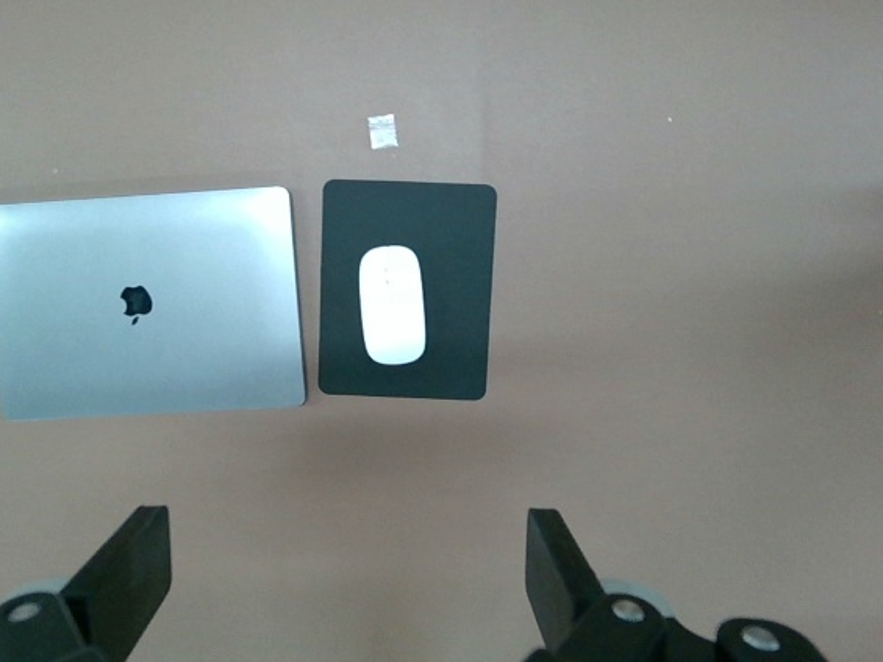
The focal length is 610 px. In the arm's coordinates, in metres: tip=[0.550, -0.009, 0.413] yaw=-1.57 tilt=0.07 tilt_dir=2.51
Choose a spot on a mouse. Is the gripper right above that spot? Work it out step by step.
Mouse: pixel (391, 295)
Going straight down, the gripper lands at: (393, 300)
Offset right in the picture ~ -0.002 m
Offset up in the picture ~ 0.004 m
Picture right, in the arm's axes = (cos(yaw), sin(yaw)) = (cos(-1.57), sin(-1.57)) = (0.001, -1.000)
Picture up, in the arm's axes = (-sin(yaw), cos(yaw)) = (1.000, 0.001)
Move = offset right * picture right + offset up * picture up = -0.002 * (0.001, -1.000) + 0.004 * (1.000, 0.001) = (0.004, 0.002) m
New position = tip + move = (0.550, -0.009) + (0.004, 0.002) = (0.554, -0.007) m
Distance to move = sqrt(0.004**2 + 0.002**2) = 0.004 m
Lined up (within 0.02 m)? 0.004 < 0.02, so yes
